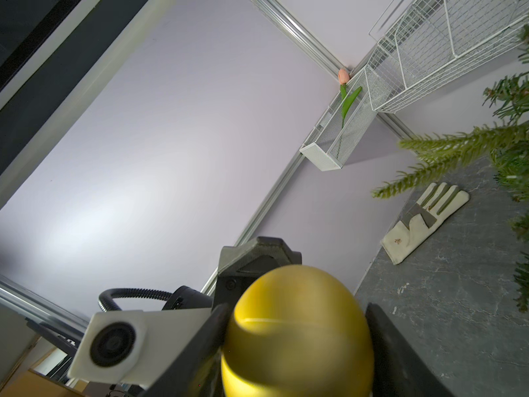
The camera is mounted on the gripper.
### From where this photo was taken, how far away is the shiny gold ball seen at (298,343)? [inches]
2.7 inches

